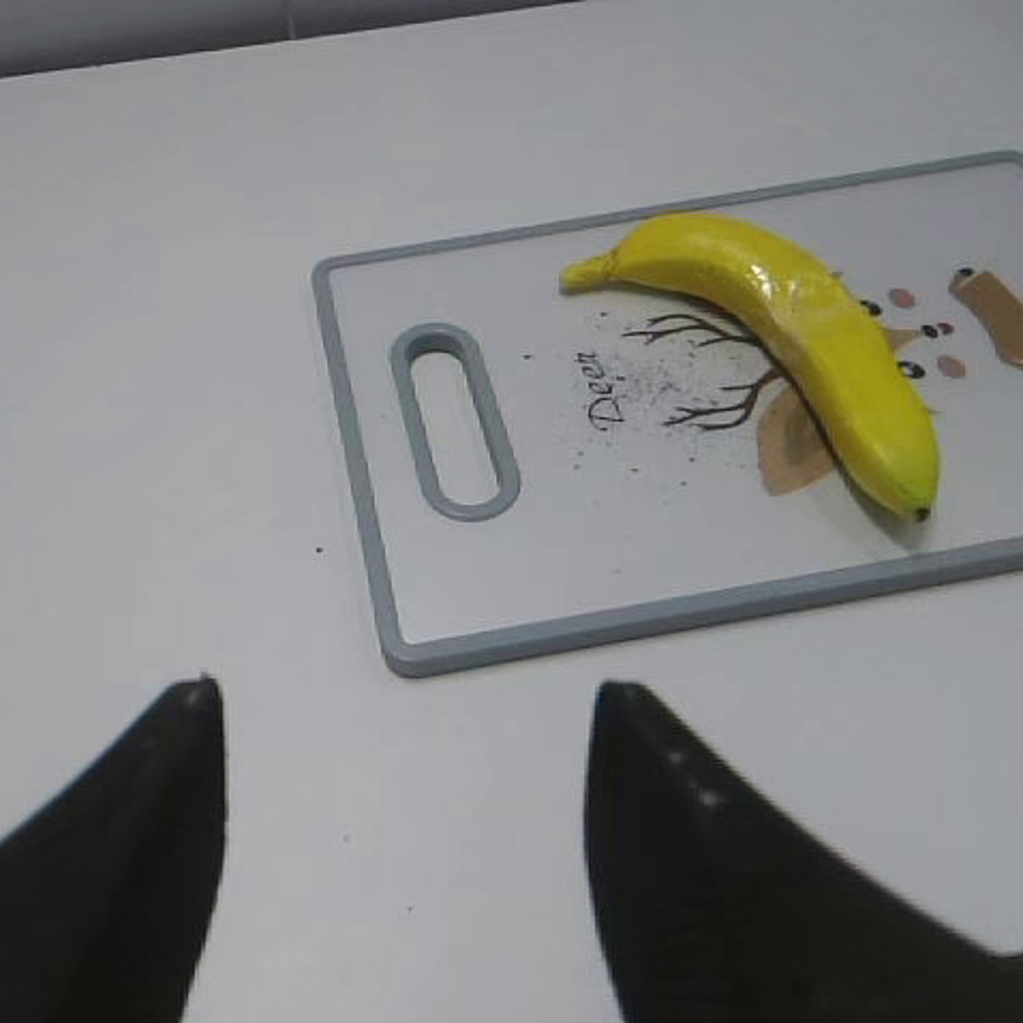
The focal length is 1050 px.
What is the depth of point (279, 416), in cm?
45.3
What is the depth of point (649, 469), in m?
0.418
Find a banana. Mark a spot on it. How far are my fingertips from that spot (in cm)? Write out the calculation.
Where the fingertips would meet: pixel (406, 765), depth ≈ 12.0 cm
Banana: pixel (715, 257), depth ≈ 45.4 cm
Forward = object depth - fingertip depth = 45.4 - 12.0 = 33.4 cm
Right of the fingertips ≈ 13.9 cm
Down from the fingertips ≈ -12.9 cm
Total distance = √(forward² + right² + down²) = √(33.4² + 13.9² + (-12.9)²) = 38.4 cm
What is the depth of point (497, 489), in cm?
41.8
